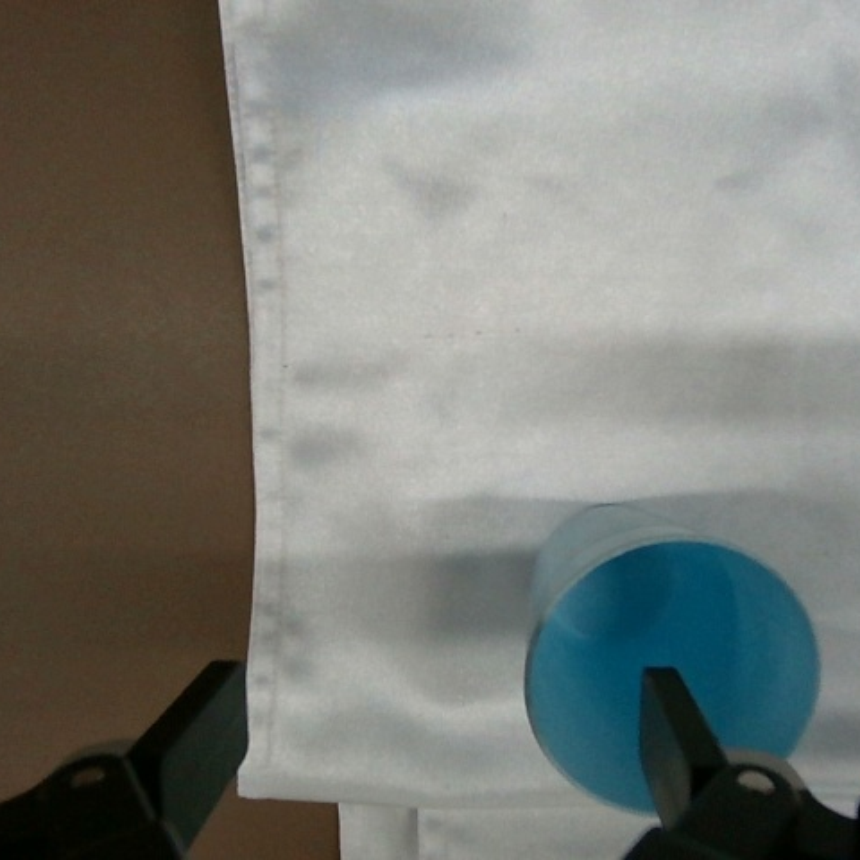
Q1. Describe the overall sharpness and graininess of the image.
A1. slightly soft and grainy

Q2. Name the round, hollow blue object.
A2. a cup

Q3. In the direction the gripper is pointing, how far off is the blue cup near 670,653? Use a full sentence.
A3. Measured along the approach axis, the fingertips are short of the blue cup near 670,653 by 81 mm.

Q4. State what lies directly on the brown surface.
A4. the white cloth

